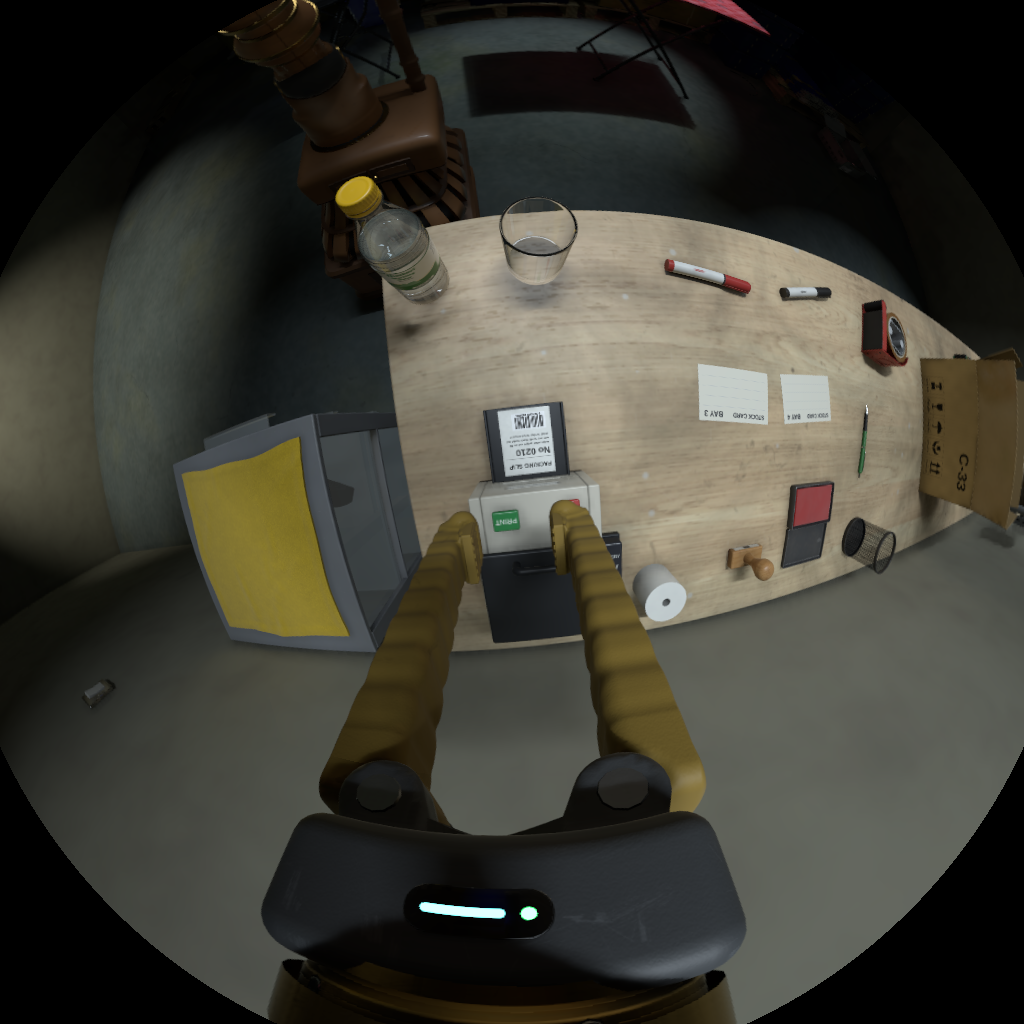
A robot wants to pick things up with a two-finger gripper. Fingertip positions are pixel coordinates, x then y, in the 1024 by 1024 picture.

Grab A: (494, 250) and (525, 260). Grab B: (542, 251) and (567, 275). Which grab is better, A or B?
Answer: B

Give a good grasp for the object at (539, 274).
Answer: [[496, 257], [574, 261]]

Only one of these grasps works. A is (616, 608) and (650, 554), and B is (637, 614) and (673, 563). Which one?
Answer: B

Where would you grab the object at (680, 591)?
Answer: [[635, 608], [680, 572]]

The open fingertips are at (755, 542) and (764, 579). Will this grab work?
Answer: Yes

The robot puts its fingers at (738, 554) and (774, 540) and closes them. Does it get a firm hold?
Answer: No

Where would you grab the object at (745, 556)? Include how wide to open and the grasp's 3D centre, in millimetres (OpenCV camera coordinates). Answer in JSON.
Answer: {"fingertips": [[740, 580], [770, 546]], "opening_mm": 69, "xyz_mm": [351, 74, 398]}

